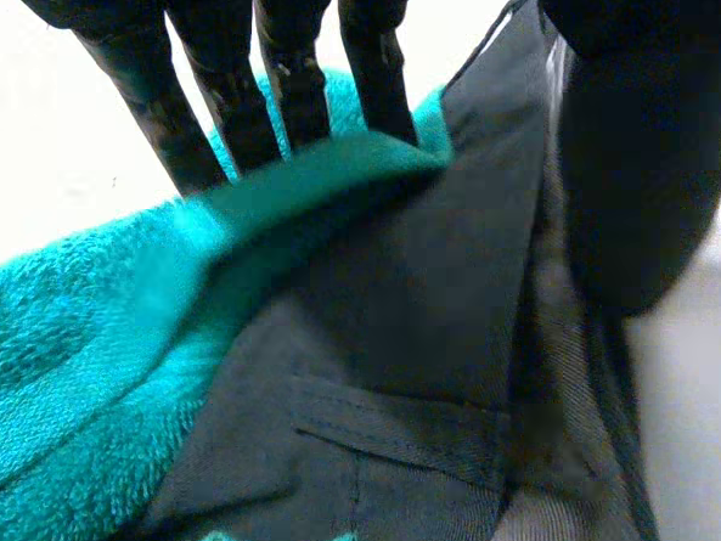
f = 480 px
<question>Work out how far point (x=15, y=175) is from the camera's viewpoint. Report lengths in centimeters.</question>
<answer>about 39.0 centimeters</answer>
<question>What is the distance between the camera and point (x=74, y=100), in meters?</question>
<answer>about 0.400 meters</answer>
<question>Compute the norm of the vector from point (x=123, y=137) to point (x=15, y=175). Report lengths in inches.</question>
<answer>about 3.5 inches</answer>
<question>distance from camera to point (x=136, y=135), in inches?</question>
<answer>about 16.5 inches</answer>
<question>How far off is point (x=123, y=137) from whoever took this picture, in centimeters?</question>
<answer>about 41.6 centimeters</answer>
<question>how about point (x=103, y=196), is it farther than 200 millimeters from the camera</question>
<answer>yes</answer>
